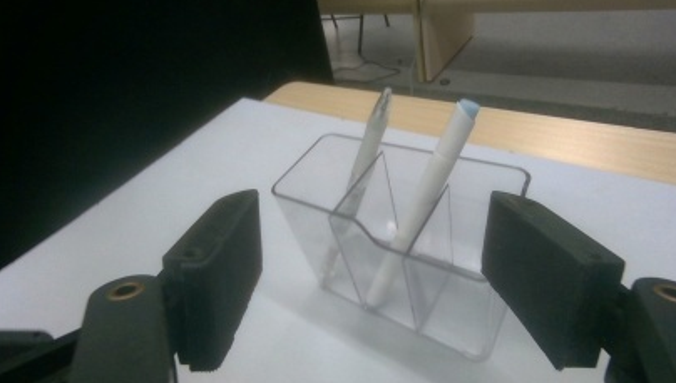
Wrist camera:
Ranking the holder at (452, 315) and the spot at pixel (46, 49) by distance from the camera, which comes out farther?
The spot at pixel (46, 49)
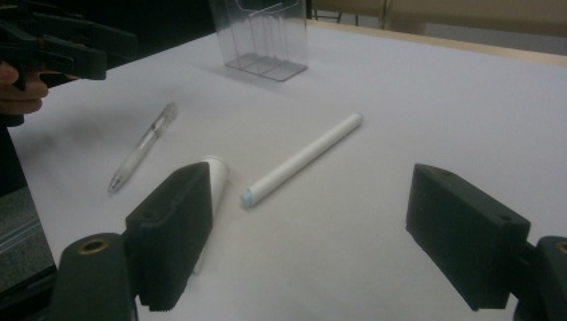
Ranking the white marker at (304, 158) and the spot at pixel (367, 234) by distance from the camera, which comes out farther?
The white marker at (304, 158)
